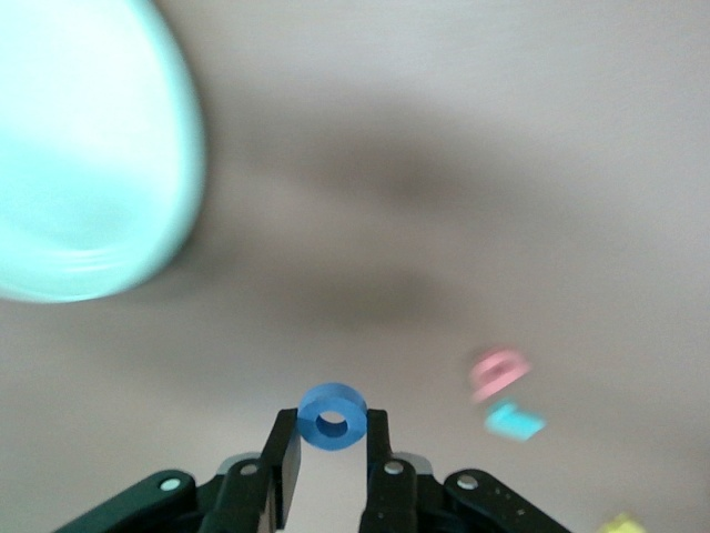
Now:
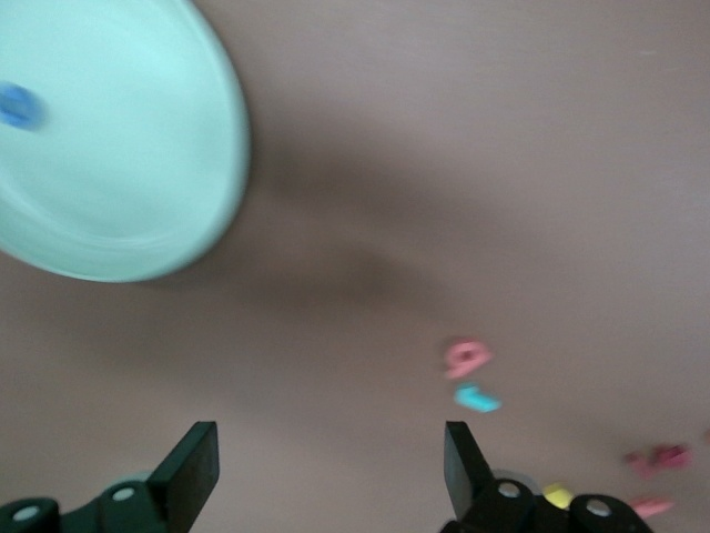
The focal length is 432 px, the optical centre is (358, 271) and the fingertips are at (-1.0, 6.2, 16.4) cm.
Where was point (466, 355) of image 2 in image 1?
[500, 367]
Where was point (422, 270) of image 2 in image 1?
[439, 268]
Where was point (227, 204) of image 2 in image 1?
[187, 198]
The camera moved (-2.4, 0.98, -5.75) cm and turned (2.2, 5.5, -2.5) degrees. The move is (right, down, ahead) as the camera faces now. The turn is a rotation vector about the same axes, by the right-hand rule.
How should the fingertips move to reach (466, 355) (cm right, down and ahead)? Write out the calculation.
Match in image 1: (500, 367)
Lens distortion: small
Corrected for the turn = (500, 367) rotated by (-2.2, -5.5, 2.5) degrees = (452, 387)
Shift in y = 387 − 355 = 32 px
Pixels from centre = 387 − 271 = 116 px
Depth = (focal length × move down − pixels from centre × move ahead) / shift = (432 × 0.98 − 116 × (-5.75)) / 32 = (423.36 − (-667)) / 32 = 1090.36 / 32 = 34.1 cm
Right of the camera = (x − centre x) × depth / focal length = (466 − 358) × 34.1 / 432 = 8.5 cm
Down from the camera = (y − centre y) × depth / focal length = (355 − 271) × 34.1 / 432 = 6.6 cm
From the fingertips = (right, down, depth) − fingertips = (8.5, 6.6, 34.1) − (-1.0, 6.2, 16.4) = (9.5, 0.4, 17.7) cm
Would closing now pinch that exact spot? no
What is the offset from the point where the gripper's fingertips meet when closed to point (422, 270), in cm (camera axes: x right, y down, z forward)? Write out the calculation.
Match in image 1: (439, 268)
Lens distortion: small
Corrected for the turn = (439, 268) rotated by (-2.2, -5.5, 2.5) degrees = (396, 287)
Shift in x = 396 − 422 = -26 px
Pixels from centre = 396 − 358 = 38 px
Depth = (focal length × move right − pixels from centre × move ahead) / shift = (432 × (-2.4) − 38 × (-5.75)) / (-26) = (-1036.8 − (-218.5)) / (-26) = -818.3 / (-26) = 31.5 cm
Right of the camera = (x − centre x) × depth / focal length = (422 − 358) × 31.5 / 432 = 4.7 cm
Down from the camera = (y − centre y) × depth / focal length = (270 − 271) × 31.5 / 432 = -0.1 cm
From the fingertips = (right, down, depth) − fingertips = (4.7, -0.1, 31.5) − (-1.0, 6.2, 16.4) = (5.7, -6.3, 15.1) cm
Would closing now pinch that exact spot? no
